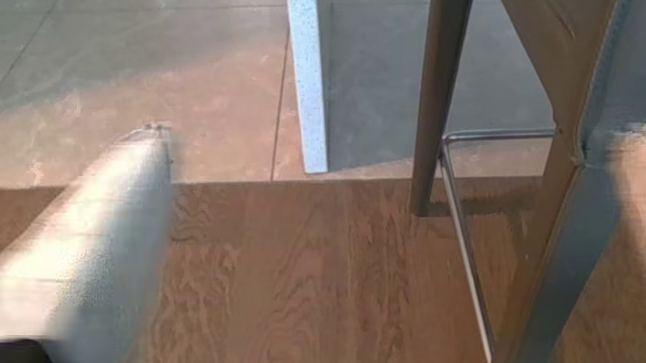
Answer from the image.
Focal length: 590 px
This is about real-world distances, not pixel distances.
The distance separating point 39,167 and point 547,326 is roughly 93 centimetres.
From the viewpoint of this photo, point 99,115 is 115 centimetres away.
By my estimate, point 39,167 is 106 centimetres from the camera.
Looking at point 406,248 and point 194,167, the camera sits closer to point 406,248.
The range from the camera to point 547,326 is 42 centimetres.
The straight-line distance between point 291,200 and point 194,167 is 20 centimetres.
